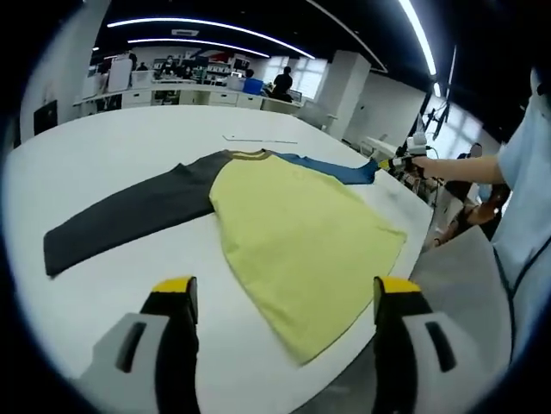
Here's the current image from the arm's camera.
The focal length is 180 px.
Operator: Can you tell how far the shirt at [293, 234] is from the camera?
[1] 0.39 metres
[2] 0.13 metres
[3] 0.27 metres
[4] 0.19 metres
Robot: 3
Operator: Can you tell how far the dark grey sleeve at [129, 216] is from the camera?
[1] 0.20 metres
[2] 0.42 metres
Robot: 1
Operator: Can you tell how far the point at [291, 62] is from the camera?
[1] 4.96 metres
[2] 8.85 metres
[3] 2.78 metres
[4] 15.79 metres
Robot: 1
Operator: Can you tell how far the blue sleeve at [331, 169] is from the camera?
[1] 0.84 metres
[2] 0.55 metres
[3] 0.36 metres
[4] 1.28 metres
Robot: 2
